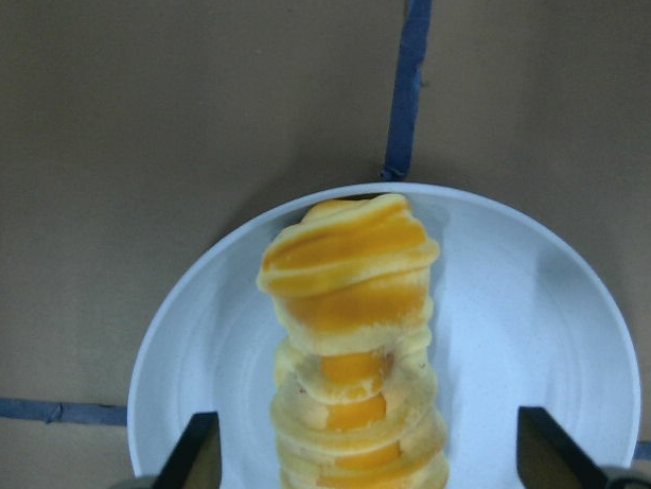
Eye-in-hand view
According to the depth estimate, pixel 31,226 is 0.198 m from the camera.
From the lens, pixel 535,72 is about 0.186 m away.
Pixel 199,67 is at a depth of 0.184 m.
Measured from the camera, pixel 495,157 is 0.193 m away.
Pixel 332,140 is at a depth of 0.191 m.
